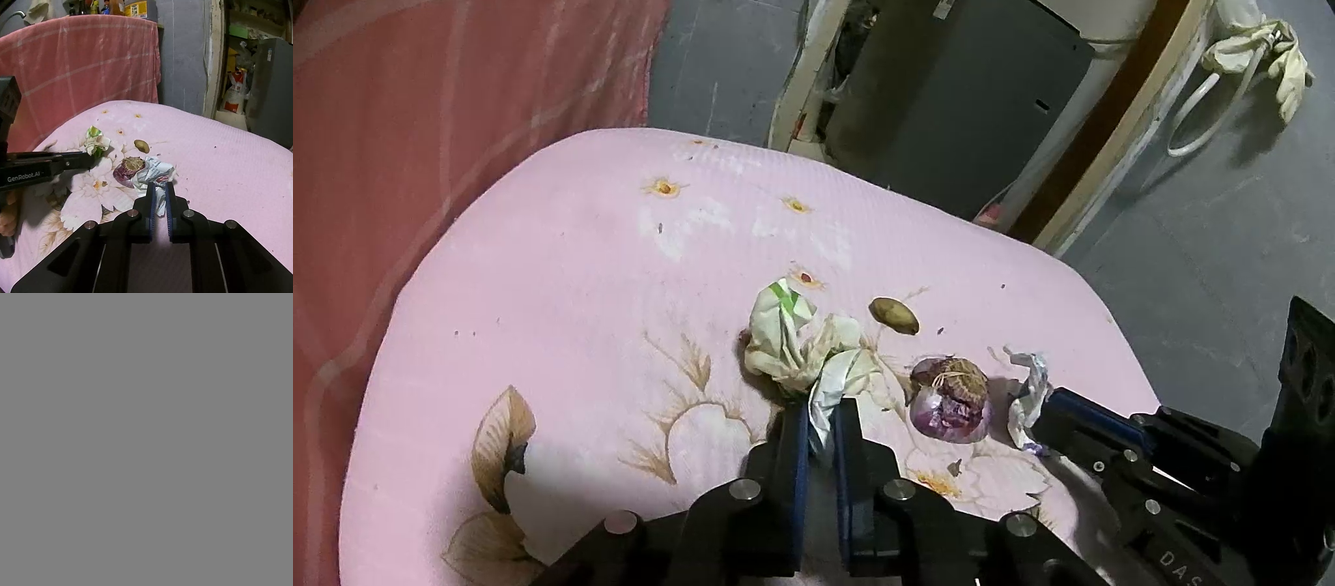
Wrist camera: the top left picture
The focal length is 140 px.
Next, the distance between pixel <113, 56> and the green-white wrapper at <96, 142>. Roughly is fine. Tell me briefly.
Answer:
My estimate is 290 mm.
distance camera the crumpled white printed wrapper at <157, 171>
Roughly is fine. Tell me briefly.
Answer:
Depth: 130 mm.
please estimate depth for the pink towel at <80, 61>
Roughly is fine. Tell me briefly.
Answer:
Roughly 249 mm.
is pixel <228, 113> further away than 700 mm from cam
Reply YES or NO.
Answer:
YES
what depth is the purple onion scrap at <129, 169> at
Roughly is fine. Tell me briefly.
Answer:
The purple onion scrap at <129, 169> sits about 145 mm away.
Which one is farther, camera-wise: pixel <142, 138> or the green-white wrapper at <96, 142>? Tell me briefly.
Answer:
The more distant is pixel <142, 138>.
